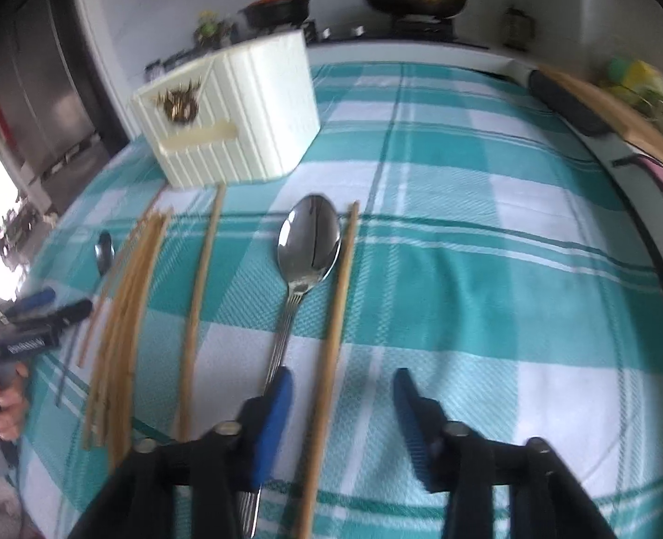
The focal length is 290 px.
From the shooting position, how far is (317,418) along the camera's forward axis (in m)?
0.121

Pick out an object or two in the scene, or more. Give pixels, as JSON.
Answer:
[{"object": "dark pot", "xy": [277, 9]}]

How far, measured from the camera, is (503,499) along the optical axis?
0.262 ft

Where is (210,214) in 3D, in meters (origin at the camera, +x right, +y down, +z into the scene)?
(-0.107, -0.050, 0.236)

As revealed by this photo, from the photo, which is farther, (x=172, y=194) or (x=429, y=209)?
(x=172, y=194)

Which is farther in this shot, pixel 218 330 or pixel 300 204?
pixel 300 204

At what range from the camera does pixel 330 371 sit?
134mm

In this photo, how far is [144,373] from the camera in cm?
14.8

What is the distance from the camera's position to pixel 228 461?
0.196ft

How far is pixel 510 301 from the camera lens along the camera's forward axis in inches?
5.58

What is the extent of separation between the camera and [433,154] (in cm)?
24.4

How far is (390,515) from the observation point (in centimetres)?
8.7

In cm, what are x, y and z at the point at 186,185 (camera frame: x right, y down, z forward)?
(-15.6, -9.3, 27.2)

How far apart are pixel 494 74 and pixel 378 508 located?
2.442 feet

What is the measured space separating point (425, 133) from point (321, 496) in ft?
1.063

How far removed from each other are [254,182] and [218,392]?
0.190m

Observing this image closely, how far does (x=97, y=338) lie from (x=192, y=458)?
0.194 metres

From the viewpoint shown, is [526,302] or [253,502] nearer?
[253,502]
